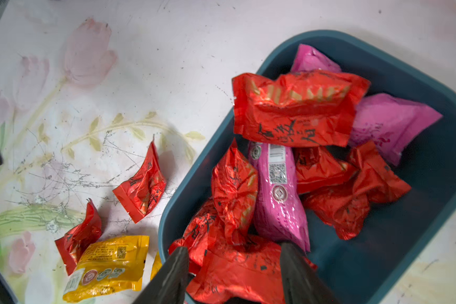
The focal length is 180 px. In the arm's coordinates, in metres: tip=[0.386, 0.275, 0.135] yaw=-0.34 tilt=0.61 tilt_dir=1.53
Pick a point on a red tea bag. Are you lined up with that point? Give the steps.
Red tea bag: at (239, 273)
Where the gripper would land, going straight down: (244, 231)
Gap right in the picture ≈ -0.002 m
Gap up in the picture ≈ -0.026 m
Picture right, in the arm's axes = (cos(yaw), sin(yaw)) = (cos(-0.34), sin(-0.34)) = (0.943, -0.333)
Picture up, in the arm's axes = (-sin(yaw), cos(yaw)) = (0.333, 0.943)
Move = gap right · picture right + gap up · picture up = -0.002 · (0.943, -0.333) + (-0.026) · (0.333, 0.943) = (-0.011, -0.024) m
Target = tip + move = (0.386, 0.275) + (-0.011, -0.024) = (0.375, 0.251) m
Length of the move = √((-0.011)² + (-0.024)²) = 0.026 m
Lined up (within 0.02 m)? 0.026 ≥ 0.02, so no
